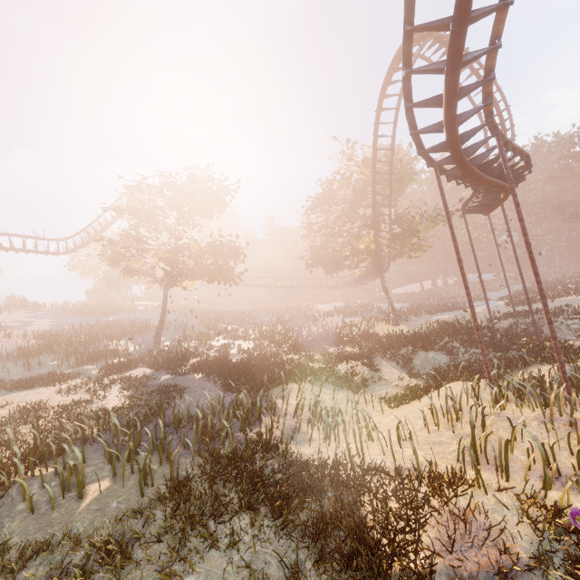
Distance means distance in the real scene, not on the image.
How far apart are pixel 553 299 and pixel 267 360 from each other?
31.5 meters

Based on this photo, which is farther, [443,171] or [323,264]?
[323,264]

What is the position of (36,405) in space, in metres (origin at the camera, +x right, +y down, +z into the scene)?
(-12.65, 5.77, 14.48)

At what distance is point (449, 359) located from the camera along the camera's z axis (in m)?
18.3

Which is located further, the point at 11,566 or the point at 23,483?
the point at 23,483

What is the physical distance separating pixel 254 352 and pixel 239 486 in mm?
14839

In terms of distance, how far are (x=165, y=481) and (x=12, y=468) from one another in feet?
17.9

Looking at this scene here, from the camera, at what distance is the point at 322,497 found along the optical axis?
23.0 feet

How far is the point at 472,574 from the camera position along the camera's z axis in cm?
445

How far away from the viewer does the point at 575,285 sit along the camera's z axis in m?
39.9

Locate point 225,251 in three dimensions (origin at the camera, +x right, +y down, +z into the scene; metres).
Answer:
(-5.66, -3.36, 25.31)

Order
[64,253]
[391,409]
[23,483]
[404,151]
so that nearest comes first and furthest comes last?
1. [23,483]
2. [391,409]
3. [64,253]
4. [404,151]

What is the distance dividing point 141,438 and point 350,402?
29.9ft

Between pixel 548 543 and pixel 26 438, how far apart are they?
1562 cm

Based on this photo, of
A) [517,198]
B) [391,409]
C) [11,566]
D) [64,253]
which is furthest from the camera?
[64,253]

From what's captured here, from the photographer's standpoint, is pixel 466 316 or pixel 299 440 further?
pixel 466 316

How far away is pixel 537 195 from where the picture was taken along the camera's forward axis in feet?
253

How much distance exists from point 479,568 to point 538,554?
897mm

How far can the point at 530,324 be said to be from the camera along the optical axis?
22328 millimetres

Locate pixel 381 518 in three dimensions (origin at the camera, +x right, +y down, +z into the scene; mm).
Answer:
(1778, 4423, 5605)

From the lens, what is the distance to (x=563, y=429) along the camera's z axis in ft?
26.2

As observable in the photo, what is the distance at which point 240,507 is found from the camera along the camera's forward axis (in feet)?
21.0

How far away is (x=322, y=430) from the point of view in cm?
1126
